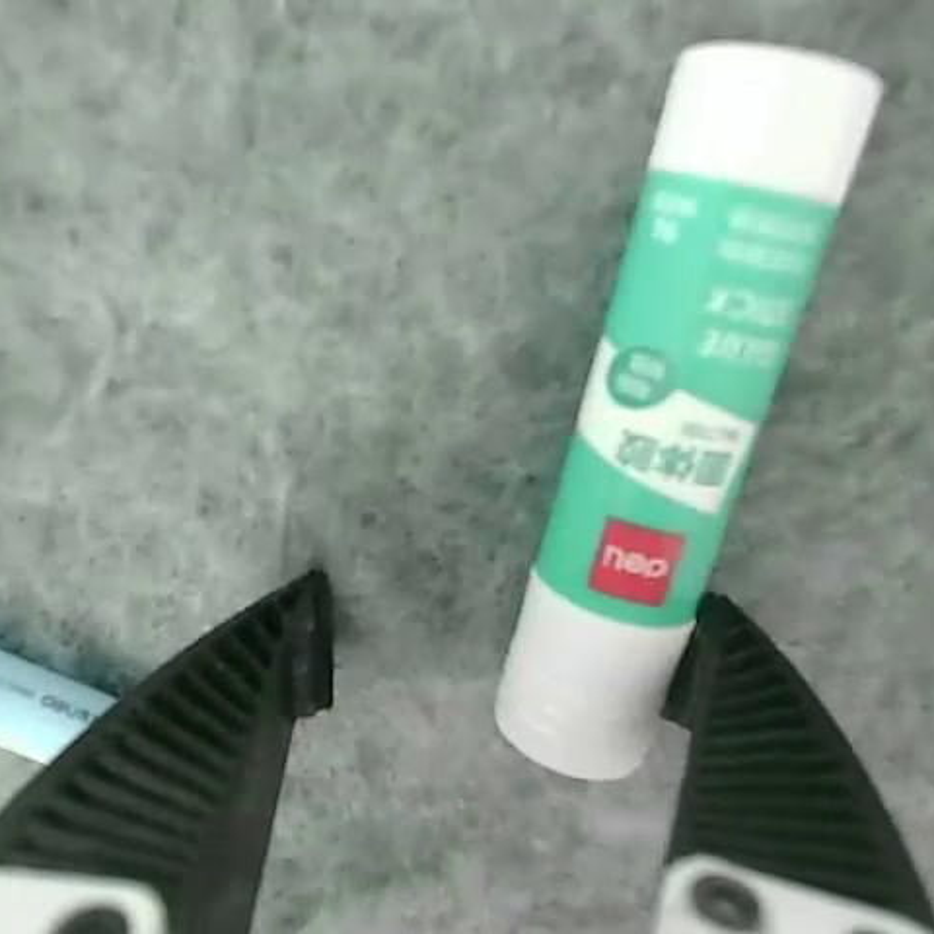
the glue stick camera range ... 9.5 centimeters.
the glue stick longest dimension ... 8.5 centimeters.
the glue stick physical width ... 2.0 centimeters.
